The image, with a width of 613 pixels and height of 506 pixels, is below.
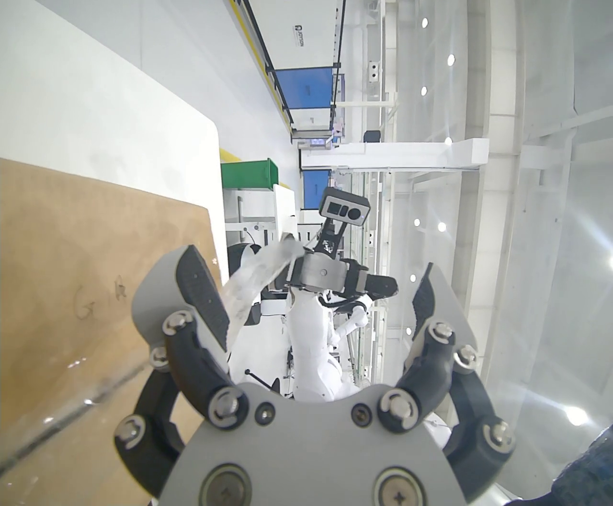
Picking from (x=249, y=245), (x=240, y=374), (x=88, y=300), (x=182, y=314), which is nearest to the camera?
(x=182, y=314)

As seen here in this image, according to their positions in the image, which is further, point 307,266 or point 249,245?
point 249,245

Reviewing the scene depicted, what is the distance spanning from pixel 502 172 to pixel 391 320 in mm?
4340

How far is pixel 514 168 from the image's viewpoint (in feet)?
13.038

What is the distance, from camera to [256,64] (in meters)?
2.852

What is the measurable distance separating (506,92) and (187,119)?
17.574 feet

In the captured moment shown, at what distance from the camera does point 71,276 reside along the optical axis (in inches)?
4.31

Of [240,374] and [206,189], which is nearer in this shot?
[206,189]

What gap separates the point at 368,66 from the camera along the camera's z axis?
510.7 cm

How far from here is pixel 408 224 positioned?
6118mm

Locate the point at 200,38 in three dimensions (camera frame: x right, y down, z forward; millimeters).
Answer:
(-860, -1619, 1619)

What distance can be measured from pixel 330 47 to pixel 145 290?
374.3 cm

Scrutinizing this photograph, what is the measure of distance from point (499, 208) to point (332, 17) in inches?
164.47

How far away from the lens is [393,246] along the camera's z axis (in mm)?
6318

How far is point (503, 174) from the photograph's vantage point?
403.0cm

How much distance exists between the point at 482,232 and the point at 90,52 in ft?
17.732

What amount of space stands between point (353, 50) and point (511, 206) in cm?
476.4

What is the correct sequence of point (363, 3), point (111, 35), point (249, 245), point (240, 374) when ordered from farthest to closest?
1. point (363, 3)
2. point (240, 374)
3. point (249, 245)
4. point (111, 35)

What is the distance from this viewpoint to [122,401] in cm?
13.3

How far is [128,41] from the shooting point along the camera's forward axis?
3.302 ft

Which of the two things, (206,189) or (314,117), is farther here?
(314,117)

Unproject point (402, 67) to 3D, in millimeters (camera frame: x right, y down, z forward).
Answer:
(2021, -4255, 5060)

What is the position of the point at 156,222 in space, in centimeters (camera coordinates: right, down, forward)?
(-12.2, -2.3, 17.4)
